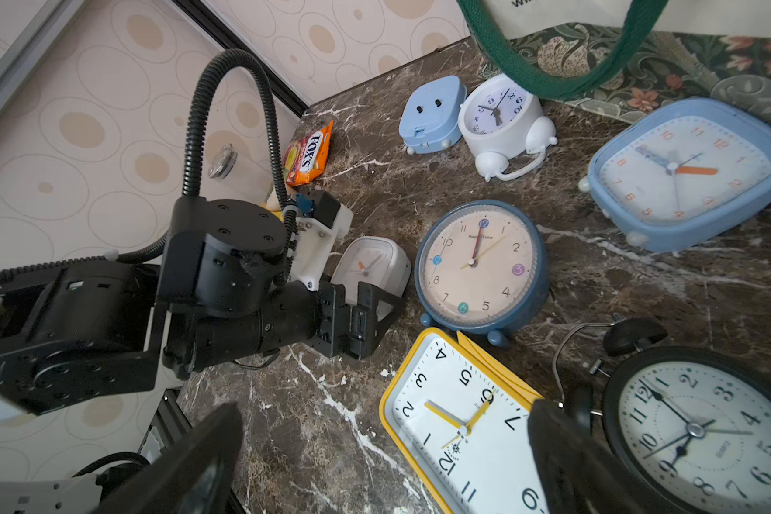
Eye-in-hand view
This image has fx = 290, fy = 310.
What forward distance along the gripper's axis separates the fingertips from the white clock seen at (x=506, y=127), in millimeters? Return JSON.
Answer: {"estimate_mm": 268}
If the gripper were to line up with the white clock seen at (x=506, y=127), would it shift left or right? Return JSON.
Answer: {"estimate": "right"}
